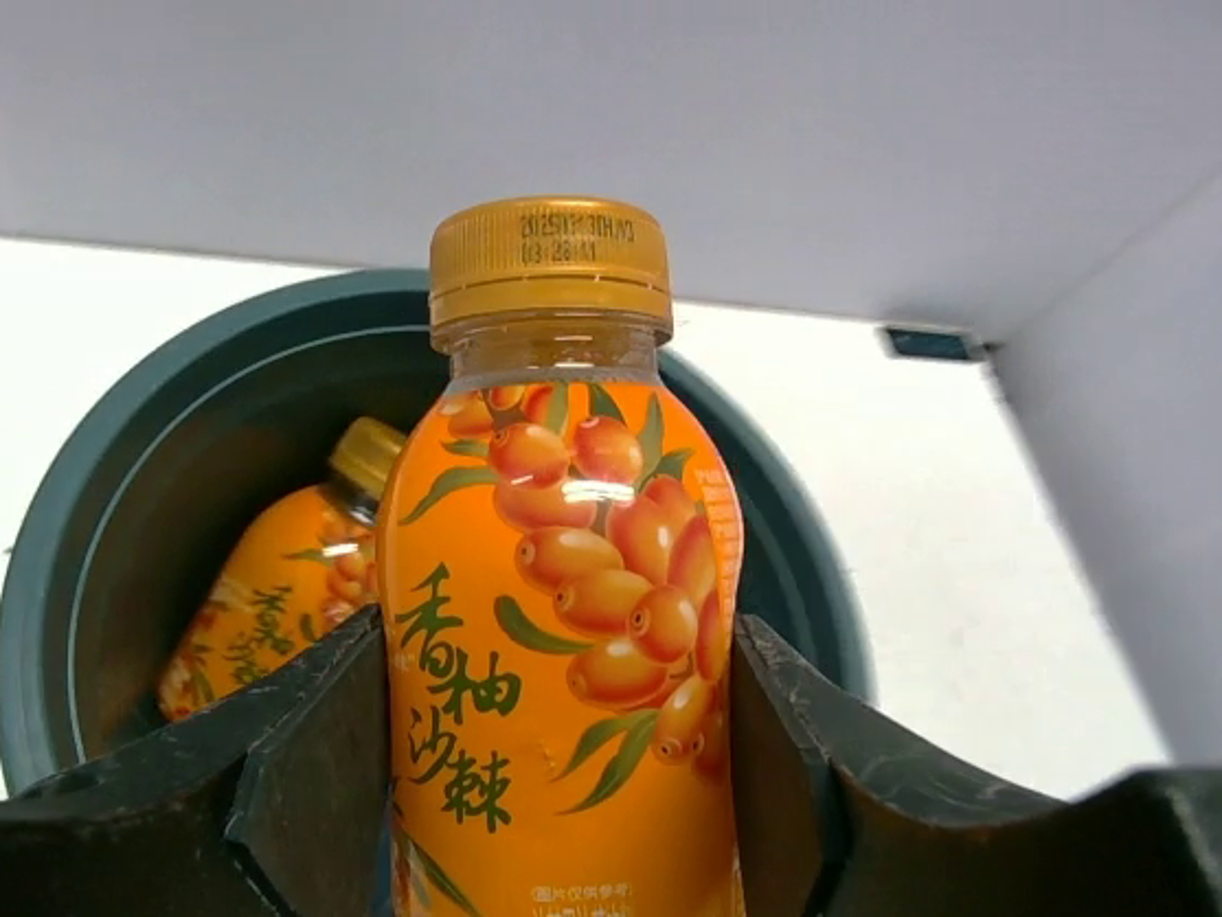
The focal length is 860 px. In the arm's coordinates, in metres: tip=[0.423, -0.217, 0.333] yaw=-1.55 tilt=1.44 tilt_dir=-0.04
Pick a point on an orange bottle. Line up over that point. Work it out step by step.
Orange bottle: pixel (560, 549)
Where the gripper would land: (564, 631)
Gap right in the picture ~ -0.014 m
Gap up in the picture ~ -0.007 m (as if seen from straight overhead; perspective puts the point's pixel above the landing spot)
Picture right, in the arm's axes = (cos(yaw), sin(yaw)) = (cos(-1.55), sin(-1.55)) = (0.021, -1.000)
Picture up, in the arm's axes = (-sin(yaw), cos(yaw)) = (1.000, 0.021)
Move = gap right * picture right + gap up * picture up = -0.014 * (0.021, -1.000) + (-0.007) * (1.000, 0.021) = (-0.007, 0.014) m
New position = tip + move = (0.423, -0.217) + (-0.007, 0.014) = (0.416, -0.203) m
Length of the move = sqrt((-0.007)**2 + 0.014**2) = 0.016 m
Lined up before moving (within 0.02 m)? 0.016 < 0.02, so yes
